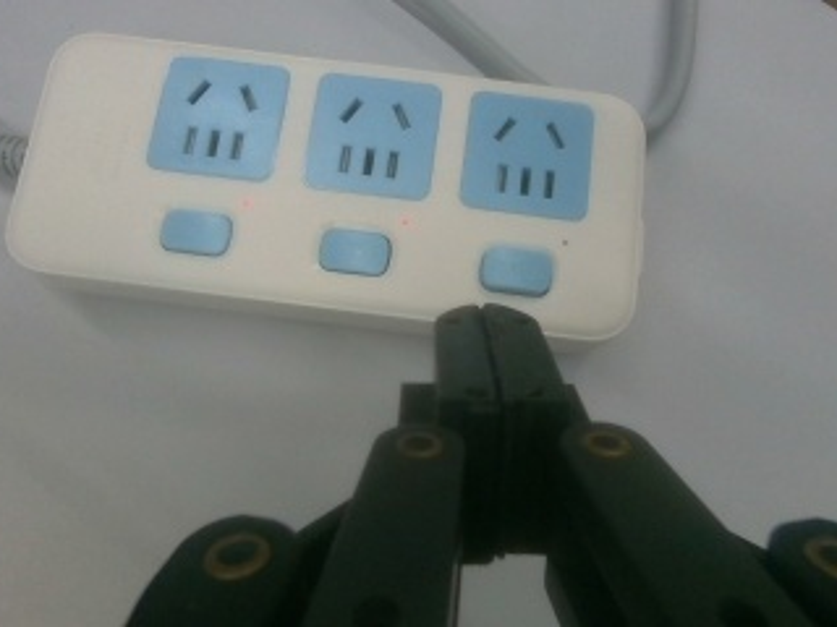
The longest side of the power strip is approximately 16.6 cm.
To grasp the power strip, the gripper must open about 7.2 cm.
